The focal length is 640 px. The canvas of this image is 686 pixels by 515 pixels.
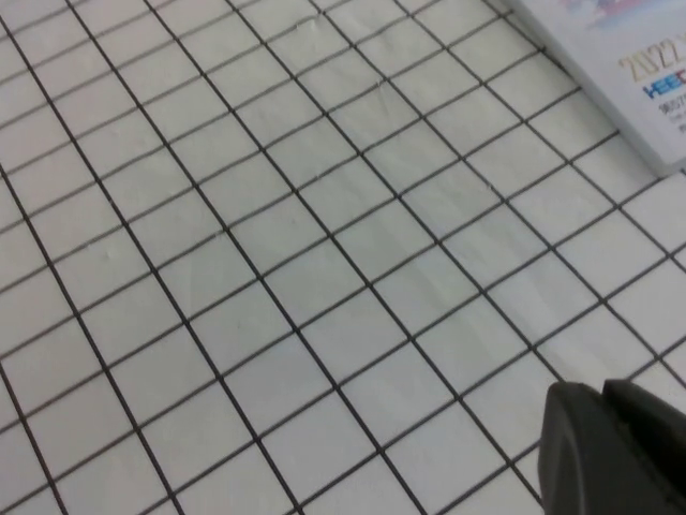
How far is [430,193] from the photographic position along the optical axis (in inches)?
15.13

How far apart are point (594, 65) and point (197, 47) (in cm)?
26.5

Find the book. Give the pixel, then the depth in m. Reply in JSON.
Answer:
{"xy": [631, 54], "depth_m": 0.402}

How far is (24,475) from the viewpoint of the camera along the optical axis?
12.87 inches

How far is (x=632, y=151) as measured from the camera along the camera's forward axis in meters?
0.385

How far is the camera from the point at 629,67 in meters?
0.398

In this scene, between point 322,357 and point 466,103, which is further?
point 466,103

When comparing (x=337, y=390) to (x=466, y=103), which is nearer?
(x=337, y=390)

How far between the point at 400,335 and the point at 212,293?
10.9 centimetres

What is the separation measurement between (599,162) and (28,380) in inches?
13.65

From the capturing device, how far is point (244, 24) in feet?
1.514

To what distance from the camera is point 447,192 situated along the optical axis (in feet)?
1.259

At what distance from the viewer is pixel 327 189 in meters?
0.392

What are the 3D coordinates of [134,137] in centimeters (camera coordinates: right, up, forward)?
(-13.7, 8.0, 42.1)

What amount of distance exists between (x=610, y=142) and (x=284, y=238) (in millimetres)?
204

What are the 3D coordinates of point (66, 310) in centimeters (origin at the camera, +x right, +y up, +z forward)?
(-15.8, -2.9, 36.7)

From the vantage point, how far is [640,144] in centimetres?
37.9
